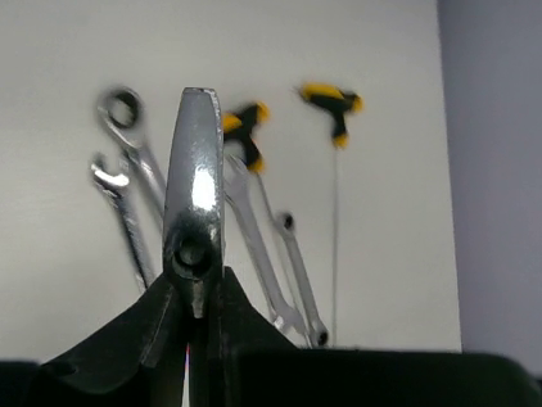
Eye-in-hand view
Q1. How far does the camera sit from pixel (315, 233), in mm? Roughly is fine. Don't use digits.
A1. four hundred seventy-one millimetres

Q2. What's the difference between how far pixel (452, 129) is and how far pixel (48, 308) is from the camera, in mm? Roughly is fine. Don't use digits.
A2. four hundred thirty millimetres

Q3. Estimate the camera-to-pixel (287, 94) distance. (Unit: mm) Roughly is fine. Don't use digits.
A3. four hundred forty-eight millimetres

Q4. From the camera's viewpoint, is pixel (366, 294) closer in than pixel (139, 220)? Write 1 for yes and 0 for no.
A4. 0

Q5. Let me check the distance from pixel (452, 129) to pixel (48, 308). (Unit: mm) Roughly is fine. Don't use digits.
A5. six hundred millimetres

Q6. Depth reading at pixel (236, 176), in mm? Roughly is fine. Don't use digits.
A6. four hundred three millimetres

